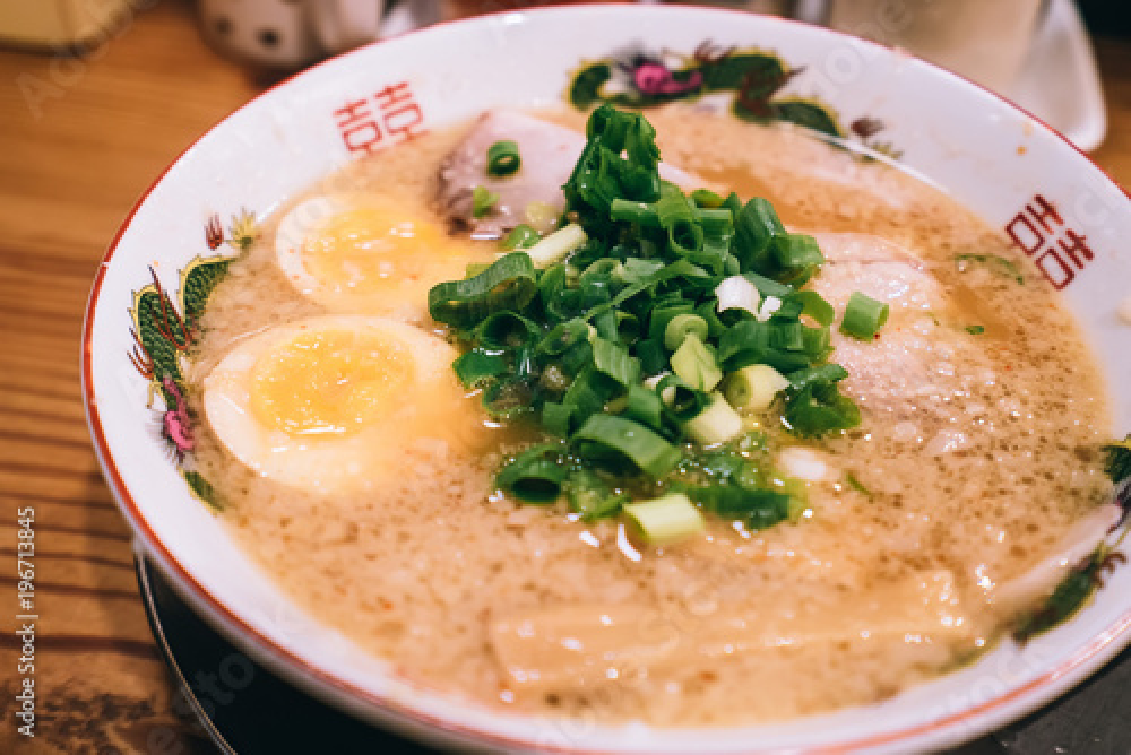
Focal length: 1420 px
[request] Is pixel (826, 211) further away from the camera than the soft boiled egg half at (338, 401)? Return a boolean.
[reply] True
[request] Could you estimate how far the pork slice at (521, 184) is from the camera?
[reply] Roughly 32.3 cm.
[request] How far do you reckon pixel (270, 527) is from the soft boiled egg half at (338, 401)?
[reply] My estimate is 3.0 cm.
